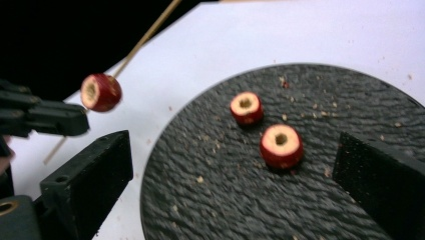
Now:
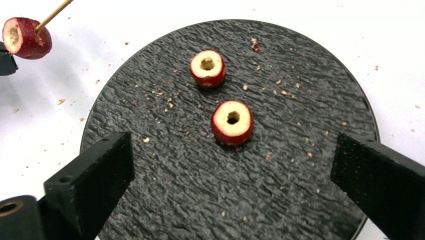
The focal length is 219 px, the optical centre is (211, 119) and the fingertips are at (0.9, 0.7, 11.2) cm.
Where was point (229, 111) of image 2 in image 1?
[275, 134]
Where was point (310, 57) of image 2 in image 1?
[338, 79]
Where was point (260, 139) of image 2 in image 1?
[312, 158]
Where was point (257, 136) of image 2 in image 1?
[309, 155]
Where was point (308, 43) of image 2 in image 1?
[332, 69]
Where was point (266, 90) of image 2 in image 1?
[305, 115]
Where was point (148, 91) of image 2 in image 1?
[196, 137]
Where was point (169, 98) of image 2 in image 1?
[216, 140]
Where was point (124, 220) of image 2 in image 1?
out of view
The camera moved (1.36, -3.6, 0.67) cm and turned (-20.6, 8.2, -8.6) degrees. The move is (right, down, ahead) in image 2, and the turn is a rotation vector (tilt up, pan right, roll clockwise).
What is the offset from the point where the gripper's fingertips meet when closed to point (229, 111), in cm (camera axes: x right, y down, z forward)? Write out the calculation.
In image 1: (275, 134)
Lens distortion: small
Corrected for the turn = (275, 134) rotated by (20.6, -8.2, 8.6) degrees = (247, 62)
Shift in y = 62 - 111 = -49 px
Pixels from centre = 62 - 119 = -57 px
Depth = (focal length * move down - pixels from centre * move ahead) / shift = (219 * (-3.6) - (-57) * 0.67) / (-49) = (-788.4 - (-38.19)) / (-49) = -750.21 / (-49) = 15.3 cm
Right of the camera = (x - centre x) * depth / focal length = (229 - 211) * 15.3 / 219 = 1.3 cm
Down from the camera = (y - centre y) * depth / focal length = (111 - 119) * 15.3 / 219 = -0.6 cm
Offset = (right, down, depth) - fingertips = (1.3, -0.6, 15.3) - (0.9, 0.7, 11.2) = (0.4, -1.3, 4.1) cm
Between the fingers? no
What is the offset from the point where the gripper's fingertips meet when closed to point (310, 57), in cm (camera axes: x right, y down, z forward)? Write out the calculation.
In image 1: (338, 79)
Lens distortion: small
Corrected for the turn = (338, 79) rotated by (20.6, -8.2, 8.6) degrees = (322, 14)
Shift in y = 14 - 57 = -43 px
Pixels from centre = 14 - 119 = -105 px
Depth = (focal length * move down - pixels from centre * move ahead) / shift = (219 * (-3.6) - (-105) * 0.67) / (-43) = (-788.4 - (-70.35)) / (-43) = -718.05 / (-43) = 16.7 cm
Right of the camera = (x - centre x) * depth / focal length = (310 - 211) * 16.7 / 219 = 7.5 cm
Down from the camera = (y - centre y) * depth / focal length = (57 - 119) * 16.7 / 219 = -4.7 cm
Offset = (right, down, depth) - fingertips = (7.5, -4.7, 16.7) - (0.9, 0.7, 11.2) = (6.6, -5.4, 5.5) cm
Between the fingers? no
